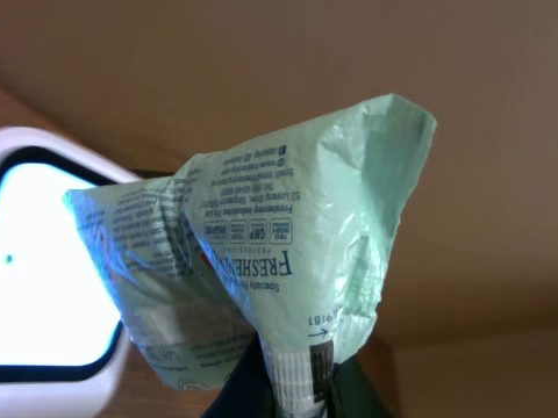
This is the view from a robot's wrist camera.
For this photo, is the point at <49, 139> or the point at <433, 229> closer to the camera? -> Between the point at <49, 139> and the point at <433, 229>, the lens is nearest to the point at <49, 139>.
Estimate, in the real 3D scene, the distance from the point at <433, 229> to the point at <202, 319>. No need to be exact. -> The distance separating the point at <433, 229> and the point at <202, 319> is roughly 33 centimetres.
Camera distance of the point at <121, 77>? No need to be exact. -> The distance between the lens and the point at <121, 77> is 23 centimetres.
